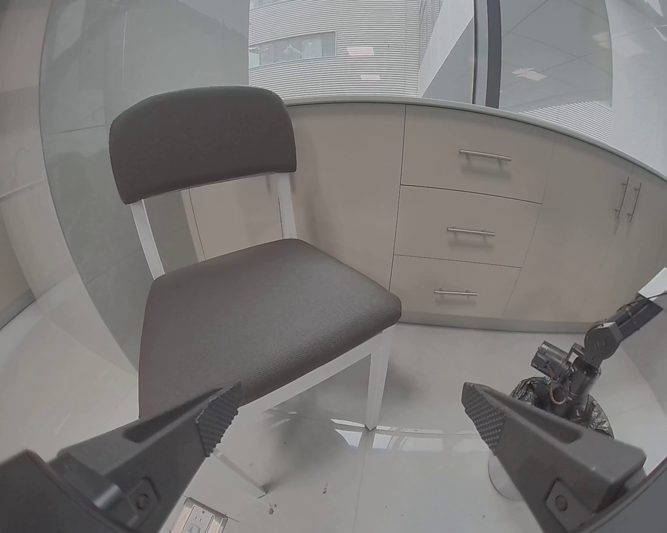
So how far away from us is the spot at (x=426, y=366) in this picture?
742 millimetres, roughly.
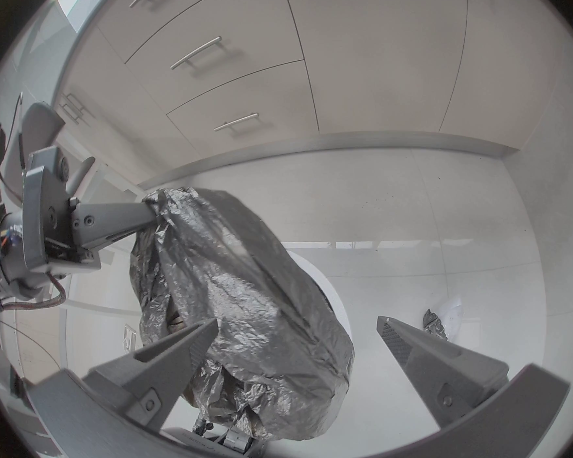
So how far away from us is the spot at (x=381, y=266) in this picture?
379 millimetres, roughly.
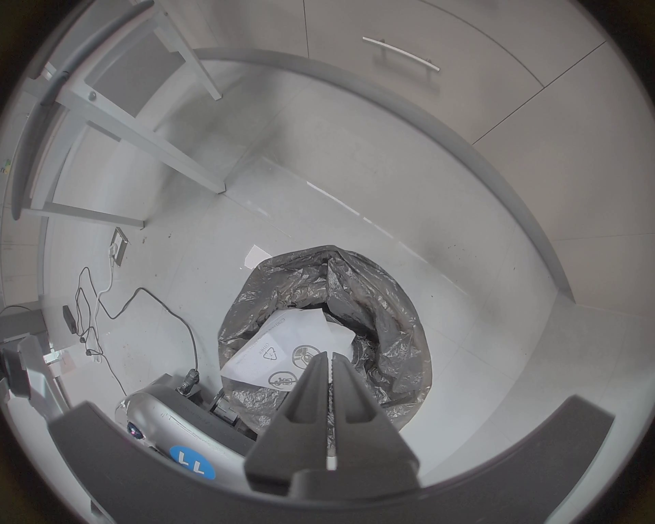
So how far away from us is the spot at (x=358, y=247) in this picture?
403 millimetres, roughly.
